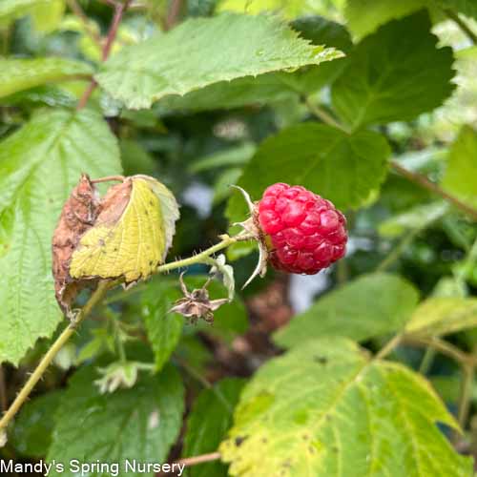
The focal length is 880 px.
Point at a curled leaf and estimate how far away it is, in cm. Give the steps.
Pixel: (112, 235)
Opposite edges: (54, 277), (170, 192)
Size in pixels = √((170 − 54)² + (277 − 192)²) = 144 px
Physical size ≈ 3.1 cm
Distance = focal length × physical size ÷ size in pixels = 880 × 3.1 ÷ 144 = 18.9 cm
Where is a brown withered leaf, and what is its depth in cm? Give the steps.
Pixel: (71, 238)
Opposite edges: (61, 308), (86, 174)
Size in pixels = √((86 − 61)² + (308 − 174)²) = 136 px
Physical size ≈ 3.0 cm
Distance = focal length × physical size ÷ size in pixels = 880 × 3.0 ÷ 136 = 19.4 cm
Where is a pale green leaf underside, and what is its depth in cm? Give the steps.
Pixel: (206, 57)
Opposite edges: (97, 78), (338, 51)
Size in pixels = √((338 − 97)² + (78 − 51)²) = 243 px
Physical size ≈ 6.1 cm
Distance = focal length × physical size ÷ size in pixels = 880 × 6.1 ÷ 243 = 22.1 cm
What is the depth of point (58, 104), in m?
0.258
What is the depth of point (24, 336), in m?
0.206
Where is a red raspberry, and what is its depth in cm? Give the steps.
Pixel: (301, 229)
Opposite edges: (266, 189), (331, 262)
Size in pixels = √((331 − 266)² + (262 − 189)²) = 98 px
Physical size ≈ 2.1 cm
Distance = focal length × physical size ÷ size in pixels = 880 × 2.1 ÷ 98 = 18.9 cm
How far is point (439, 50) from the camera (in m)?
0.247
